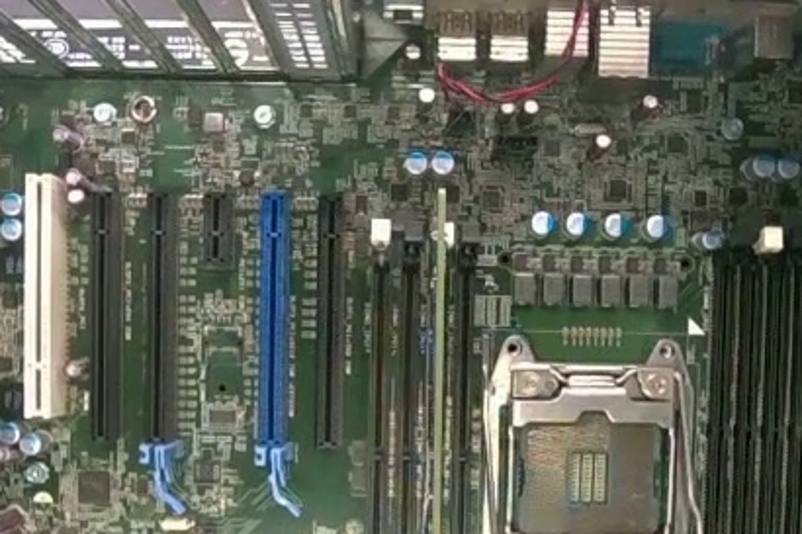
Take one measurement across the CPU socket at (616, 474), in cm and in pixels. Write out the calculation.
Real size ≈ 7.6 cm
Endpoints: (488, 474), (693, 474)
Apparent size = 693 − 488 = 205 px
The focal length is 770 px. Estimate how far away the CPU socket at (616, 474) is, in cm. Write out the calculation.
Distance = focal length × real size ÷ apparent size = 770 × 7.6 ÷ 205 = 28.5 cm
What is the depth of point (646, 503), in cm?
28.2
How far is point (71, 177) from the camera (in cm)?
26.9
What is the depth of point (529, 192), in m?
0.28
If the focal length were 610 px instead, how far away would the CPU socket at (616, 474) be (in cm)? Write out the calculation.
Distance = focal length × real size ÷ apparent size = 610 × 7.6 ÷ 205 = 22.6 cm
